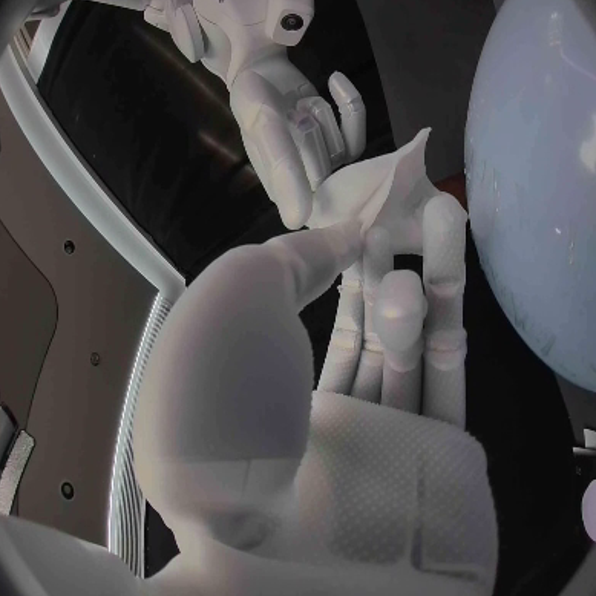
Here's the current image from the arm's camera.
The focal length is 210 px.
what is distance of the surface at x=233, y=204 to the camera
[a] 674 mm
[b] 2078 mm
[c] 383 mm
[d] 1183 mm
[d]
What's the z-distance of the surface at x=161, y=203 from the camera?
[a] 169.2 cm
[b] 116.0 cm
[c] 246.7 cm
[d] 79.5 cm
[b]
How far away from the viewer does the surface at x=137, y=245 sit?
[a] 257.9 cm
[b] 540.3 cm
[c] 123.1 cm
[c]
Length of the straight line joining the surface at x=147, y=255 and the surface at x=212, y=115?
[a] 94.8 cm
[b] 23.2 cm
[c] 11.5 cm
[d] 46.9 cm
[a]
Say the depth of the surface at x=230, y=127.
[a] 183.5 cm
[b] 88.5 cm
[b]
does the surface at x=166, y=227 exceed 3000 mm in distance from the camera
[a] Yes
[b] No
[b]
